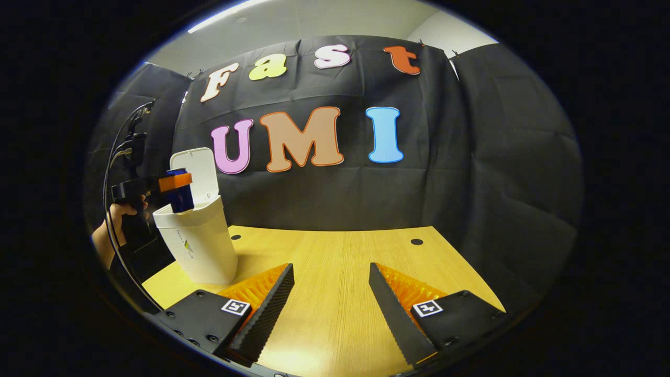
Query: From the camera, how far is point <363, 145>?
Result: 67.2 centimetres
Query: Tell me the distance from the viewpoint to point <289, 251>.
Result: 63.5 centimetres
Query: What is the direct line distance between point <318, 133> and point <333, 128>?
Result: 6.7 centimetres
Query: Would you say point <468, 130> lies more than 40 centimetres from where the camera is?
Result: yes
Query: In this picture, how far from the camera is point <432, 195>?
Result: 71.5 centimetres
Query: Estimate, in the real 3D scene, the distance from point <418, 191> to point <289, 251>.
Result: 62.7 centimetres
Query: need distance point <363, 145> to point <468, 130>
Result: 56.6 centimetres
